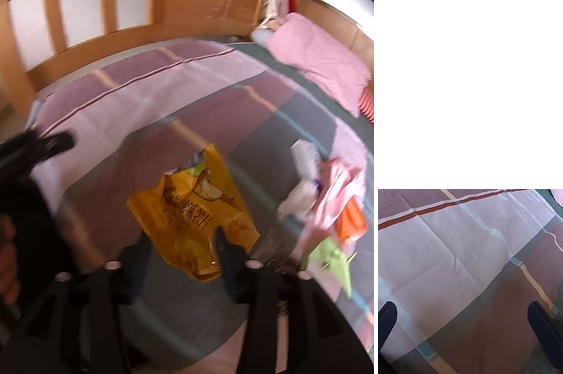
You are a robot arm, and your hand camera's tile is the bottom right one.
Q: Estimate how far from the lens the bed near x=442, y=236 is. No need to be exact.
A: Maybe 0.22m.
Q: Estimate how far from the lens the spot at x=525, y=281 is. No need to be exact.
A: Maybe 0.26m.
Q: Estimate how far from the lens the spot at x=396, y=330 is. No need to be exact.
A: Maybe 0.15m.
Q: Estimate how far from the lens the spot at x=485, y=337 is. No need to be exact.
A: Maybe 0.19m.
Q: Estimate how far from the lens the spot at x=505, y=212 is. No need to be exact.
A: Maybe 0.33m.
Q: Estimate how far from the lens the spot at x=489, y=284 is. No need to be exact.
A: Maybe 0.22m.
